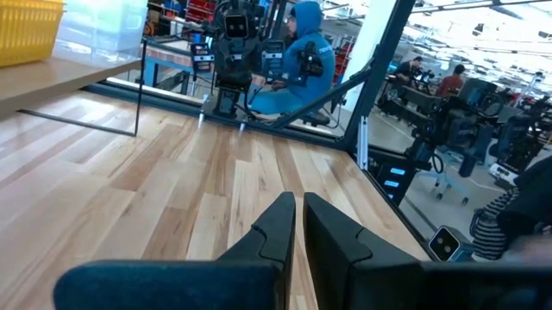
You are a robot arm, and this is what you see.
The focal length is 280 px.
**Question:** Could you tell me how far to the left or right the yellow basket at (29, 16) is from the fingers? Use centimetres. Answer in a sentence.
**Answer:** The arm's lateral step to align the jaws with the yellow basket at (29, 16) is 25.5 cm to the left.

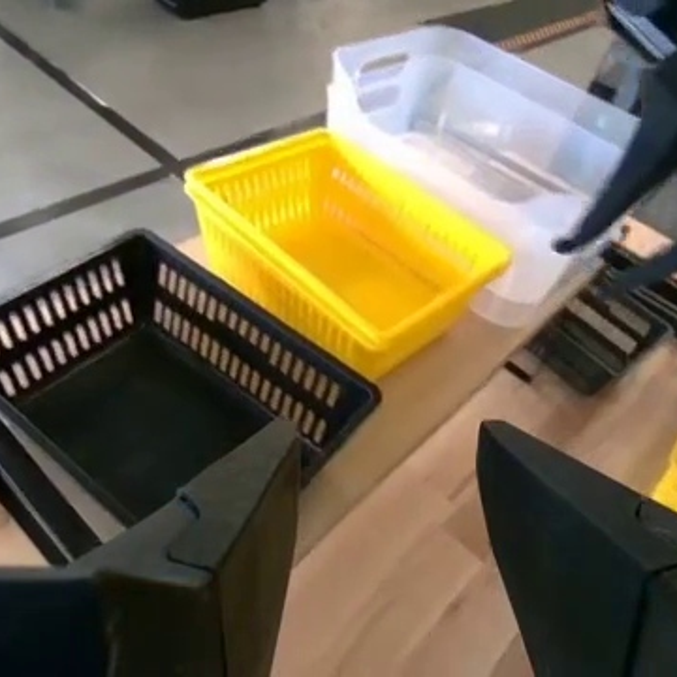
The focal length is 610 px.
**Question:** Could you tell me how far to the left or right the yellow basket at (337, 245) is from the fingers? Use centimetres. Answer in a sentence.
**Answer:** The arm's lateral step to align the jaws with the yellow basket at (337, 245) is 1.6 cm to the left.

